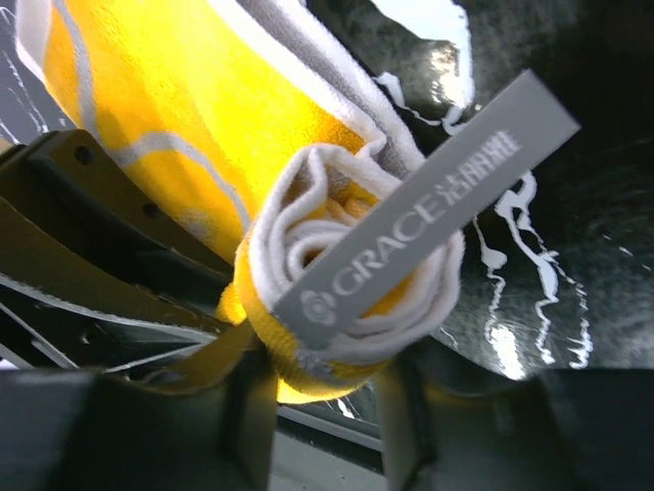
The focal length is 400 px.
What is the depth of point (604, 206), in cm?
9.6
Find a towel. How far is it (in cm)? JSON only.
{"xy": [232, 107], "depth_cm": 13.4}
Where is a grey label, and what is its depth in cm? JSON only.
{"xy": [516, 132], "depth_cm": 8.3}
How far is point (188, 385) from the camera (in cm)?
6.8
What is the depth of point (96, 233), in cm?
16.1
